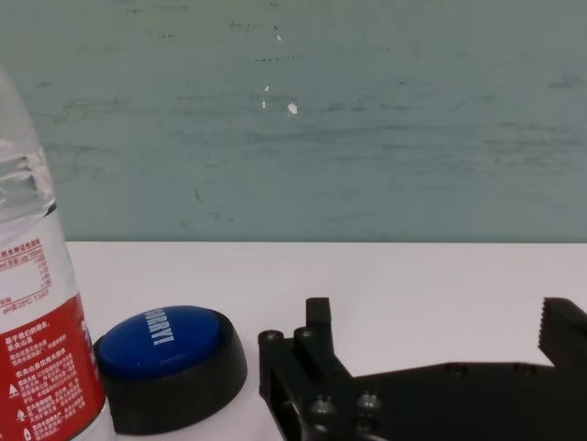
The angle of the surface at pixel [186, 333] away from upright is 75°.
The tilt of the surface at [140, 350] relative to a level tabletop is 13°.
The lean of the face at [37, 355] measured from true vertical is 1°.
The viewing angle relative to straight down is 72°.
